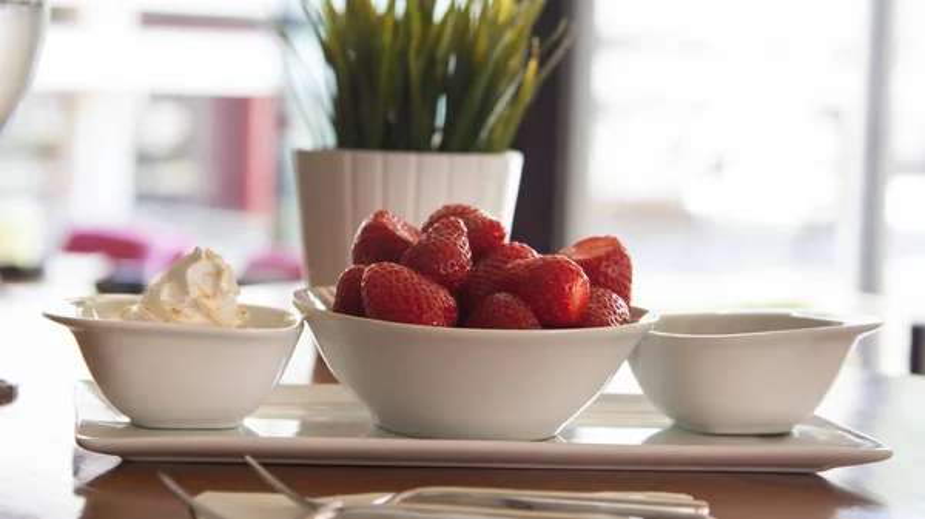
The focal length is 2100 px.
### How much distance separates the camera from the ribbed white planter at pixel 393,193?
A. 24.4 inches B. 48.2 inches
B. 48.2 inches

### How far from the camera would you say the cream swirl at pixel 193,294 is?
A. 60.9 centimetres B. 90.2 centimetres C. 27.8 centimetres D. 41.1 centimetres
B. 90.2 centimetres

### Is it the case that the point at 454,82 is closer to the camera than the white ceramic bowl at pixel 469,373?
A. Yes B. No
B. No

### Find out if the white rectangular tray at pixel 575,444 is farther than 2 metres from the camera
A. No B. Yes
A. No

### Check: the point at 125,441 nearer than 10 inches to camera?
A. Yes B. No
B. No

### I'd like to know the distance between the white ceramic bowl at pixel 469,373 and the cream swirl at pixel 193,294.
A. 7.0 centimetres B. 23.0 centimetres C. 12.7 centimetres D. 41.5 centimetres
C. 12.7 centimetres

